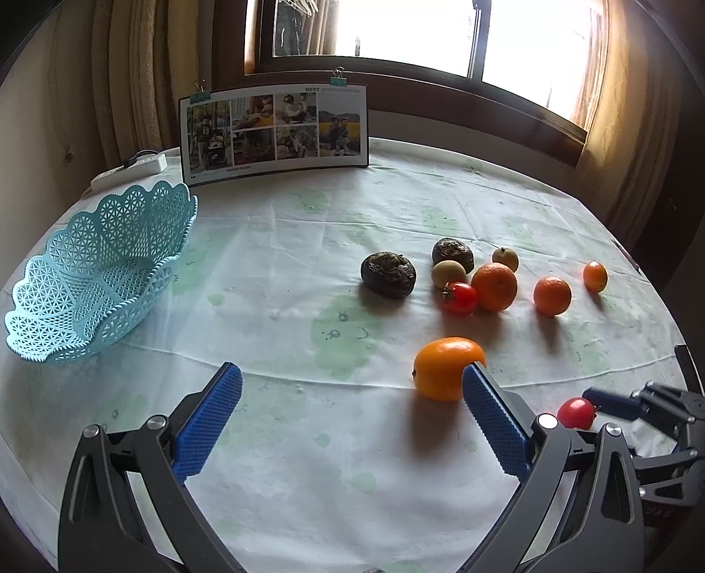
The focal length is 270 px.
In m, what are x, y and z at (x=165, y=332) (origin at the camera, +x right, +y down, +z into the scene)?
(-0.132, 0.031, 0.160)

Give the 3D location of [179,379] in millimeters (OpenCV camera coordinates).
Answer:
(-106, 56, 138)

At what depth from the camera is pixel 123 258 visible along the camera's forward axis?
0.681 ft

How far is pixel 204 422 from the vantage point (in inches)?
2.92

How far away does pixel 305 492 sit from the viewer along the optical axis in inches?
4.09

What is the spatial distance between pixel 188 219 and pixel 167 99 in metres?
0.717

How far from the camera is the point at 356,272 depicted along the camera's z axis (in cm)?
22.1

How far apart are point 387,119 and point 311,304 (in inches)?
27.61

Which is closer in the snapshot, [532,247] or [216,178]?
[532,247]

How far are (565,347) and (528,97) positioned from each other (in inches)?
39.23

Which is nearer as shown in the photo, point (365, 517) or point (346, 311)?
point (365, 517)

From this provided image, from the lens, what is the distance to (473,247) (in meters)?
0.269

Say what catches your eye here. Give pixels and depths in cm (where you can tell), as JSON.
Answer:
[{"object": "large orange", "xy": [445, 368], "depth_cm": 12.9}, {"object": "photo card", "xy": [276, 133], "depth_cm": 34.3}, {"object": "light blue lattice basket", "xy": [89, 282]}, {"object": "white power strip", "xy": [147, 167], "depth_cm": 37.1}]

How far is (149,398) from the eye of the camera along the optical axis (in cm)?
12.4

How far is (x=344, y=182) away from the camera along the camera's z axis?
0.354m

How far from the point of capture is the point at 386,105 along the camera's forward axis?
0.647m

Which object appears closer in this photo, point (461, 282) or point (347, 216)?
point (461, 282)

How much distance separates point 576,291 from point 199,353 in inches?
14.67
